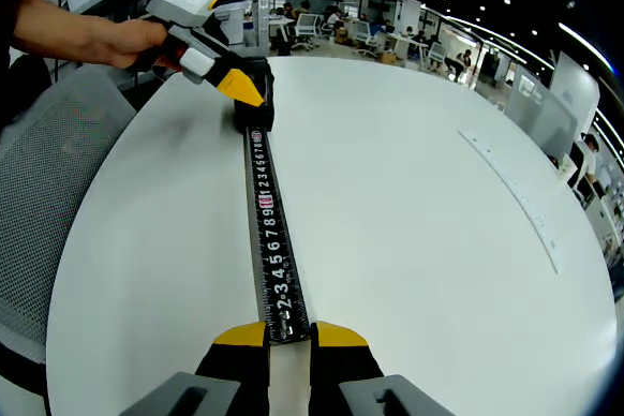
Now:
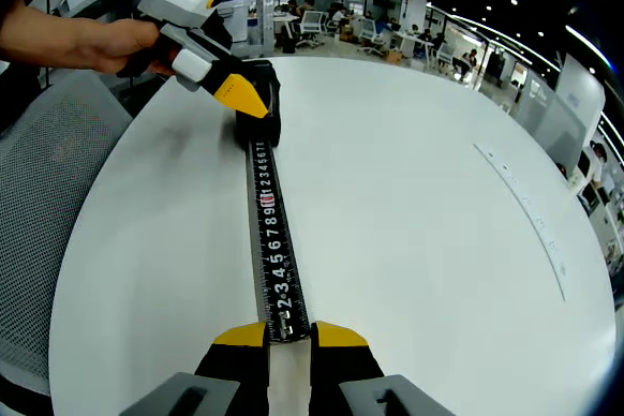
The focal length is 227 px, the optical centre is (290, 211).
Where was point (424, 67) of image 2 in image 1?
[418, 67]
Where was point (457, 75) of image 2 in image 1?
[451, 76]
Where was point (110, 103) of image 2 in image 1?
[116, 98]
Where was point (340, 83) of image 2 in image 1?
[332, 80]
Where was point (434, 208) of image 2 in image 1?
[421, 186]
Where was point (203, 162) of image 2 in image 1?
[204, 147]
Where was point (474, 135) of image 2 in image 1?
[462, 126]
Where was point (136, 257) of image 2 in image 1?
[141, 230]
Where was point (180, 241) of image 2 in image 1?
[183, 214]
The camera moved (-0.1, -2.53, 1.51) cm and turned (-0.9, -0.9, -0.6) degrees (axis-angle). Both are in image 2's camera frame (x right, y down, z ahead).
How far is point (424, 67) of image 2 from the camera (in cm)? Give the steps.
Match in image 1: (418, 67)
Lens distortion: too large to triangulate
Depth ≈ 310.4 cm
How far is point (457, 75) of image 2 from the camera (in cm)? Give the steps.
Match in image 1: (451, 76)
Lens distortion: too large to triangulate
Depth ≈ 311.4 cm
